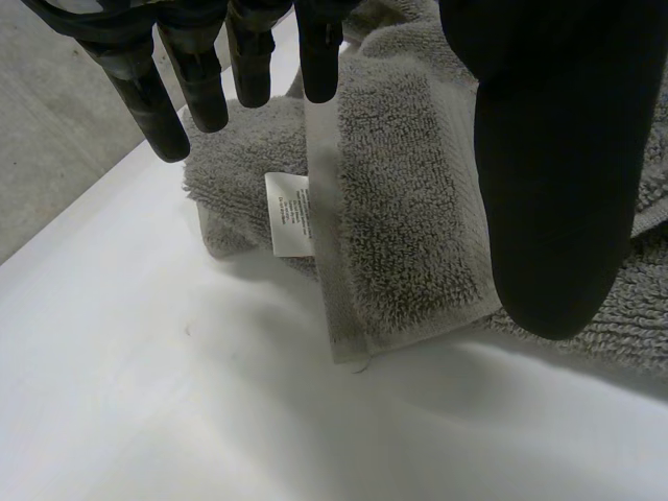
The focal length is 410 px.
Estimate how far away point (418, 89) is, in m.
0.222
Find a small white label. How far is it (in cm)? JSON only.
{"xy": [286, 188], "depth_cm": 20.4}
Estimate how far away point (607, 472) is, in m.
0.110
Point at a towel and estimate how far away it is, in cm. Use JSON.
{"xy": [402, 268], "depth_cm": 16.6}
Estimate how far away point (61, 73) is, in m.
0.604
